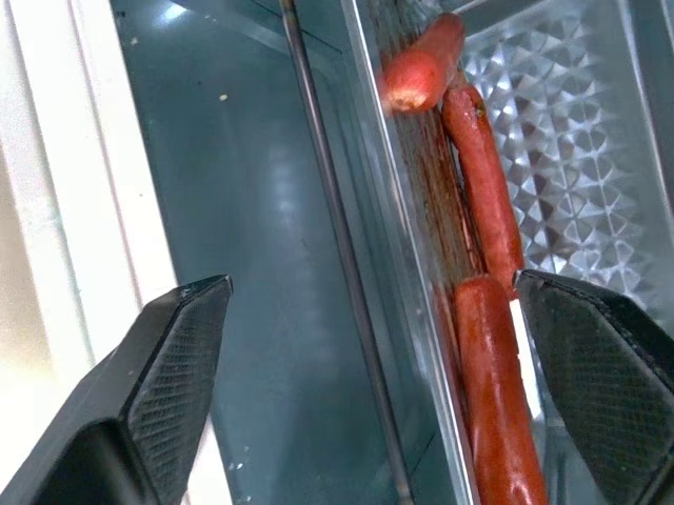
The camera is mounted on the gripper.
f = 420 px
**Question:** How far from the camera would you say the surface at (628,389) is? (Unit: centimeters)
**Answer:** 6.3

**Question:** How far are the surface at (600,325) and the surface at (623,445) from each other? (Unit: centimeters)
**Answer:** 1.9

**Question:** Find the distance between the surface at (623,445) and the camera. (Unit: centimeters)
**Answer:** 6.5

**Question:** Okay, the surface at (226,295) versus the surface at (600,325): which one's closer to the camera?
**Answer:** surface at (600,325)

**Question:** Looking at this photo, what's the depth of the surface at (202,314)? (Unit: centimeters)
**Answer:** 8.2

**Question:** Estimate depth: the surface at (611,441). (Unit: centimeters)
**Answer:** 6.8

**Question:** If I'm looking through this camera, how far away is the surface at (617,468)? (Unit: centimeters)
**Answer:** 6.7

